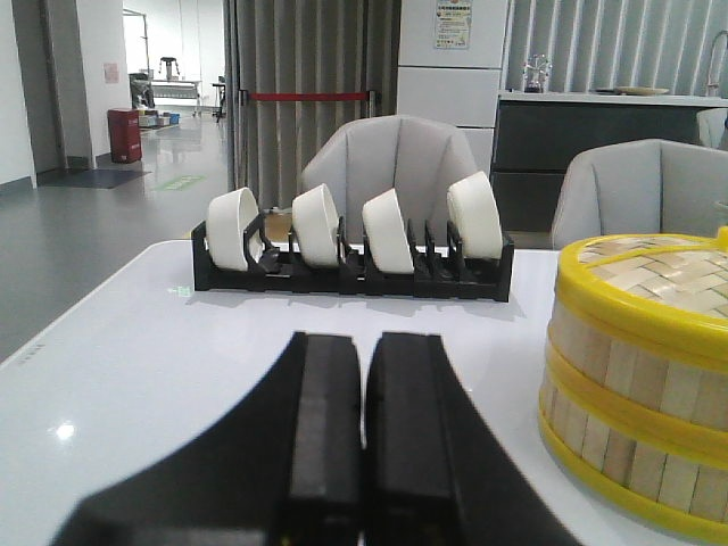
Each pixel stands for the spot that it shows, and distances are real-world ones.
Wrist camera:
Compute the norm of the vector from pixel x=170, y=489 to pixel x=631, y=241. Answer: 45.1 cm.
From the camera's point of view, which is nearer: pixel x=628, y=322 or pixel x=631, y=241? Answer: Pixel x=628, y=322.
Guess how far pixel x=587, y=296 is from the lens. Answer: 37.7 cm.
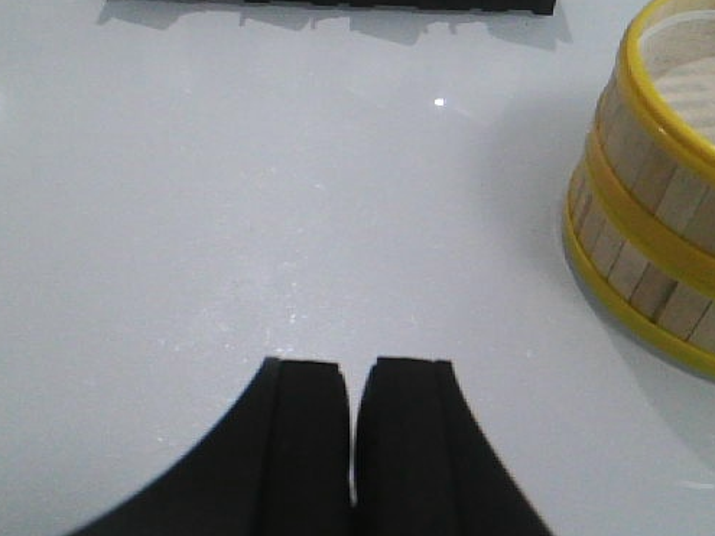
Compute the norm of the vector from pixel x=685, y=302 to pixel x=552, y=298. Answer: 7.6 cm.
From the camera's point of view, which is nearer: pixel x=685, y=302 or pixel x=88, y=126? Answer: Pixel x=685, y=302.
Guess how far pixel x=564, y=451 is from the lens. Answer: 36.1 cm.
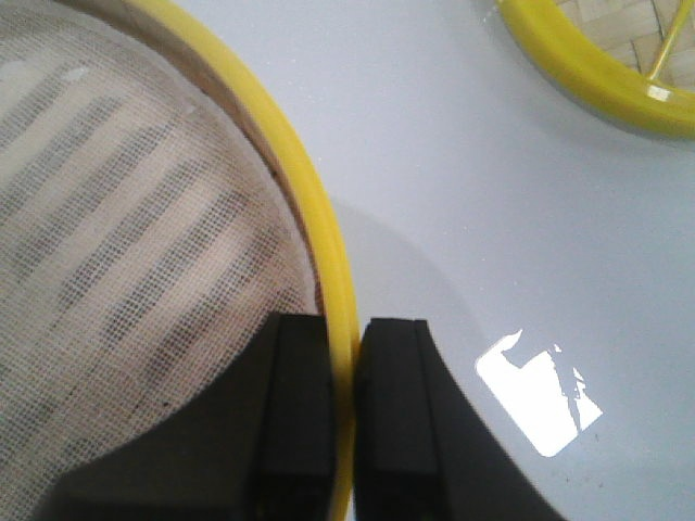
Compute the norm of the vector from pixel x=79, y=48 to pixel x=87, y=329. Answer: 8.3 cm.
From the camera's point of view, which is nearer: pixel x=283, y=156 or pixel x=203, y=446? Answer: Pixel x=203, y=446.
Guess how far pixel x=442, y=297 is from the lens. Answer: 24.5 cm.
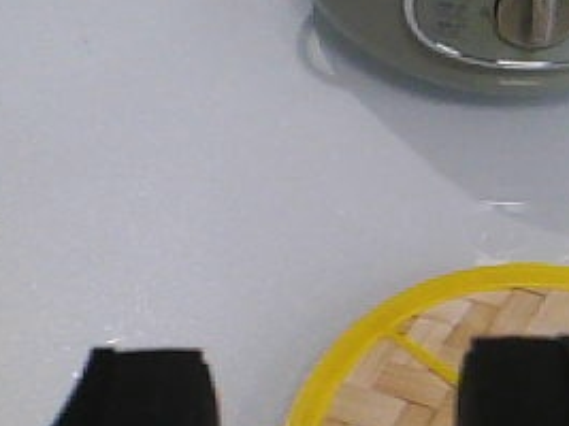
Compute the norm of the vector from pixel x=416, y=77 to pixel x=177, y=395. Answer: 49.4 cm.
From the camera's point of view, which is nearer: pixel x=521, y=414 or pixel x=145, y=5? Answer: Pixel x=521, y=414.
Guess how far pixel x=177, y=395 is from the lens. Answer: 10.3 cm.
